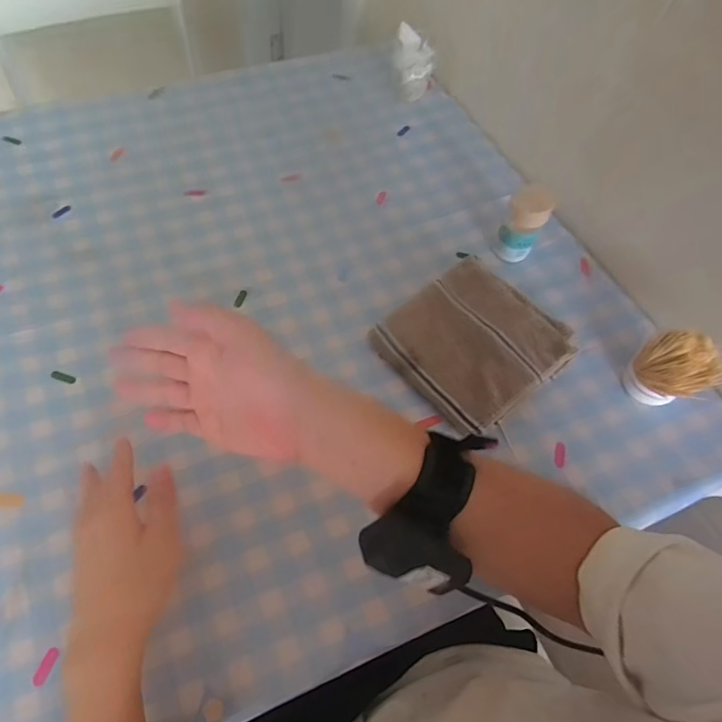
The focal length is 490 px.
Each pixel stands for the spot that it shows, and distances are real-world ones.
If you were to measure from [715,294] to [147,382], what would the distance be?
0.662 meters

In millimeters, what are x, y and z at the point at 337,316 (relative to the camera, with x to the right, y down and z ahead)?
(-32, -50, 599)

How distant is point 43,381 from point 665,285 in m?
0.797

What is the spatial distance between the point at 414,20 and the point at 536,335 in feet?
2.148

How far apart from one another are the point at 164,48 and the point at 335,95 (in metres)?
0.641

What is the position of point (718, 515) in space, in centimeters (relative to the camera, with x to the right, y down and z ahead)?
(43.3, 19.5, 63.1)

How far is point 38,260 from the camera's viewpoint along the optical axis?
56.9 cm

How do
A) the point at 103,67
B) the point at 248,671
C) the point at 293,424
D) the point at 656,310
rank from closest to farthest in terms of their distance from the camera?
the point at 293,424, the point at 248,671, the point at 656,310, the point at 103,67

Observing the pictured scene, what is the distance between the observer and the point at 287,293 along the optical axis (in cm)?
60.7

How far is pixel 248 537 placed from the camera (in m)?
0.425

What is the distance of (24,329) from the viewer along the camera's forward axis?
516 millimetres

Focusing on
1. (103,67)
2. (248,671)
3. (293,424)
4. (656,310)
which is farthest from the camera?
(103,67)

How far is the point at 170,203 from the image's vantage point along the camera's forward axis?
65.3 centimetres

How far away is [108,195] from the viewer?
2.107 ft

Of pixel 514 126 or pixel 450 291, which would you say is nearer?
pixel 450 291

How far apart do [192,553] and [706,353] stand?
0.545 m

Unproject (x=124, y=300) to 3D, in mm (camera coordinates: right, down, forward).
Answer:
(-281, -69, 557)

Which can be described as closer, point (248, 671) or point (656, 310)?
point (248, 671)

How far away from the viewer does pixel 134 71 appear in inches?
45.42

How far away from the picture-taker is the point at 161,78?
1.185 meters

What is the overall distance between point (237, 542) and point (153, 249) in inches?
15.21

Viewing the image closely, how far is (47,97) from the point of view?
43.28 inches
